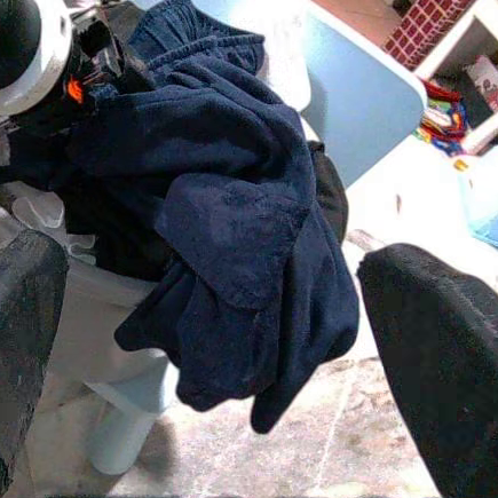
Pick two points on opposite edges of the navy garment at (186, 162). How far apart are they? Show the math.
Real size ≈ 30.5 cm
Edge pixels: (141, 21), (271, 426)
Apparent size = √((271 − 141)² + (426 − 21)²) = 425 px
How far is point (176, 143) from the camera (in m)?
0.267
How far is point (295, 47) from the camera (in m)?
0.422
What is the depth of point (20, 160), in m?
0.295
